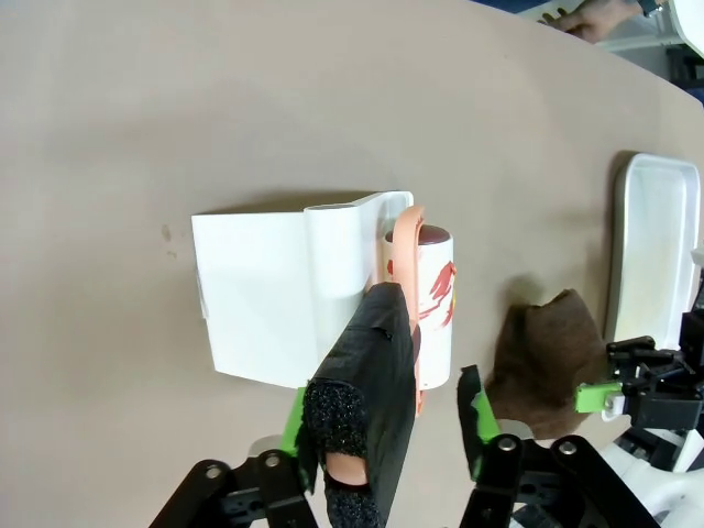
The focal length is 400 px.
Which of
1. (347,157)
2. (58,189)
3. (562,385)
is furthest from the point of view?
(562,385)

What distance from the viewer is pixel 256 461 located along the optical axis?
10.5 centimetres

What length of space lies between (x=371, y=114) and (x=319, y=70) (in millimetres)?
47

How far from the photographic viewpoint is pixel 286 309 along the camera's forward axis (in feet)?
0.688

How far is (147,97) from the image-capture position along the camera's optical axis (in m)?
0.201

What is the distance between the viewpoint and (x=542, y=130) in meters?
0.327

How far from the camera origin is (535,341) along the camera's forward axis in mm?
327

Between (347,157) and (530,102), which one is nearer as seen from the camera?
(347,157)

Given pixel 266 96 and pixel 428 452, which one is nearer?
pixel 266 96

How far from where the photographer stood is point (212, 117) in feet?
0.722

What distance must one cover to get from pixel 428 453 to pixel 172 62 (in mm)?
382

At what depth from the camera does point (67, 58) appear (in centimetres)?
17.3

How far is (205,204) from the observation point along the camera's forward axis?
0.230 meters

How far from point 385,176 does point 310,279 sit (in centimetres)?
11.9

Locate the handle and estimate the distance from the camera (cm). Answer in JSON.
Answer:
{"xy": [406, 257], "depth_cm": 19.7}

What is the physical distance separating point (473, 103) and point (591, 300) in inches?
10.86

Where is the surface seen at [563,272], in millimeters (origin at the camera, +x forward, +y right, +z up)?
(375, 220, -3)

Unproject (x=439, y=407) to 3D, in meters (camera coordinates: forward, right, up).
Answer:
(0.341, 0.079, -0.125)
